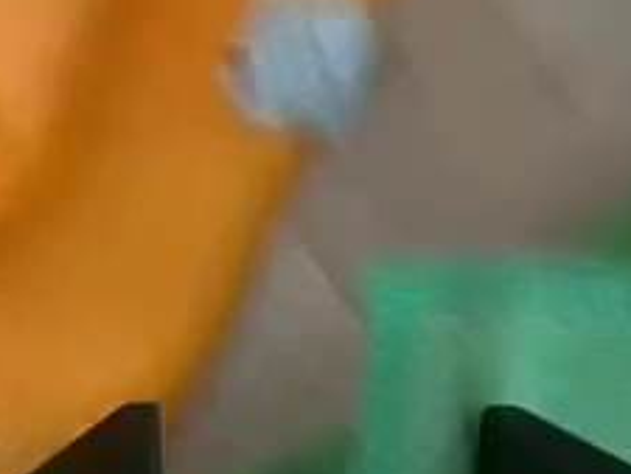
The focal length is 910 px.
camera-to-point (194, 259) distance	14 cm
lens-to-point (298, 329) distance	15 cm
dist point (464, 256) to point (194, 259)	4 cm
